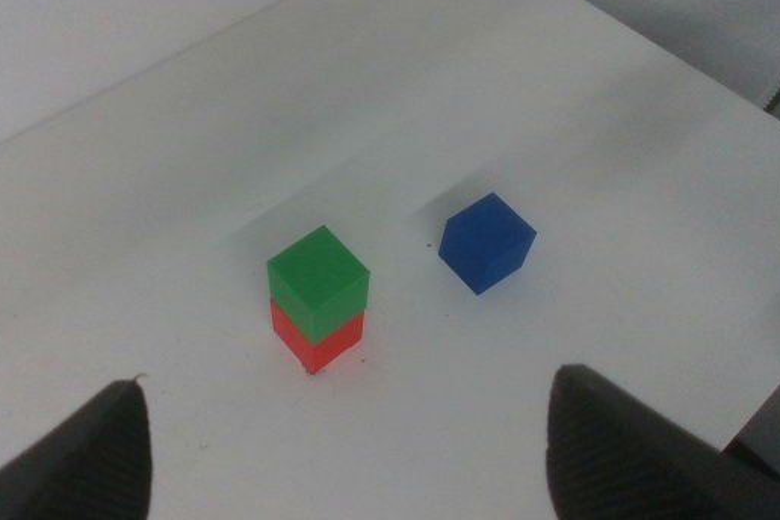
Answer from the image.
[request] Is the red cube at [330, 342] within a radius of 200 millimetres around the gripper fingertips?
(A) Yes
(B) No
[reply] B
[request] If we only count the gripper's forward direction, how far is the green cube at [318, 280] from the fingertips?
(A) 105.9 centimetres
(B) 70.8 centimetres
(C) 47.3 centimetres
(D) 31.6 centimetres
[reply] D
